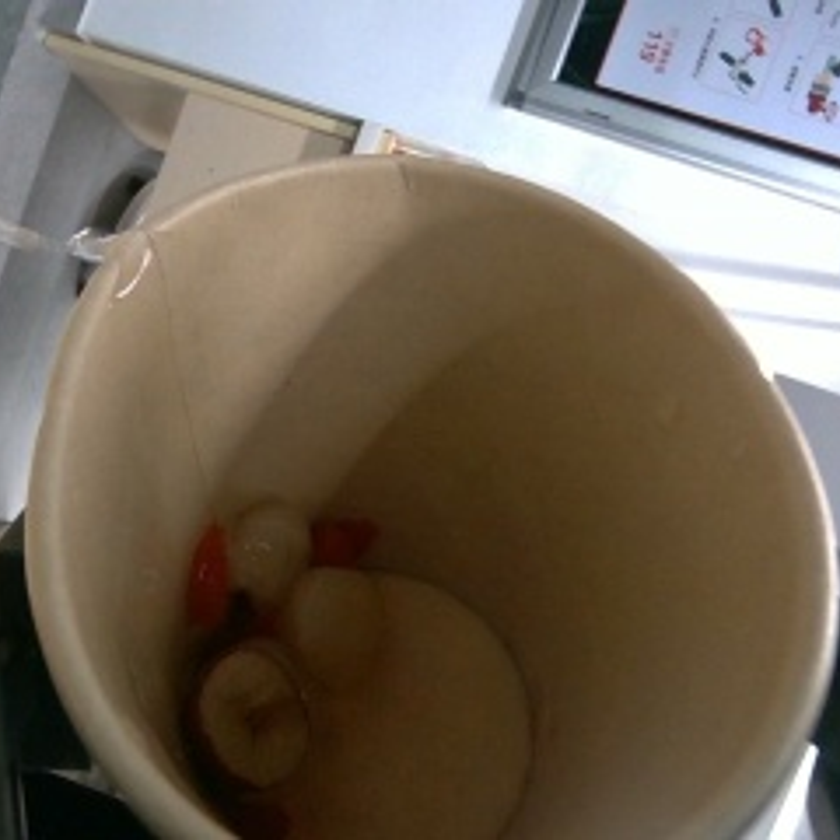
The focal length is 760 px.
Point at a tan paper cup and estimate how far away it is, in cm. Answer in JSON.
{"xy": [379, 341], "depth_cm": 12.1}
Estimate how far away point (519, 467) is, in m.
0.13
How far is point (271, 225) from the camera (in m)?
0.09
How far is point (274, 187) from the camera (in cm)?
9.1
